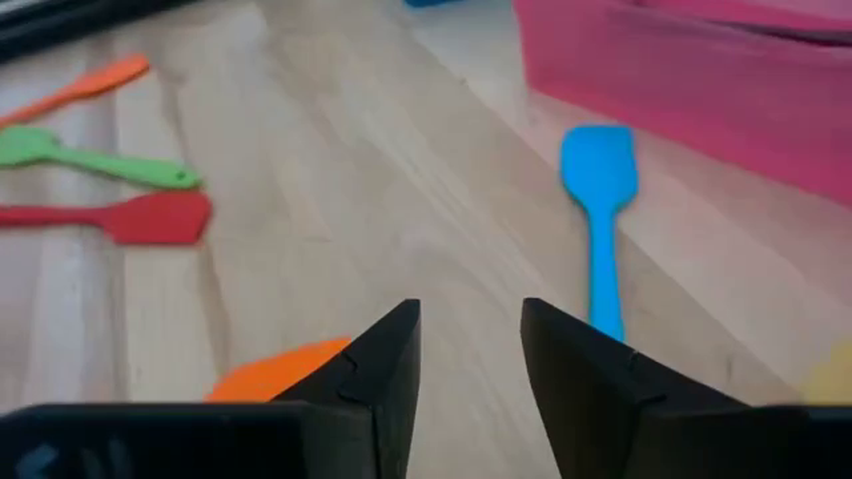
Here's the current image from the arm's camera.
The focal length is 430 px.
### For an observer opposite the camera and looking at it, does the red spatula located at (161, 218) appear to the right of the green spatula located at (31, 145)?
no

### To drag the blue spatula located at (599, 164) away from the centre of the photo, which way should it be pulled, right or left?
right

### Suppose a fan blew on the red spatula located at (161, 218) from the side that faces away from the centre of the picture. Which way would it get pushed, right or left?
right

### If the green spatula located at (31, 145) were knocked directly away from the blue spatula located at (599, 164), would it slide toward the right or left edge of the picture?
left

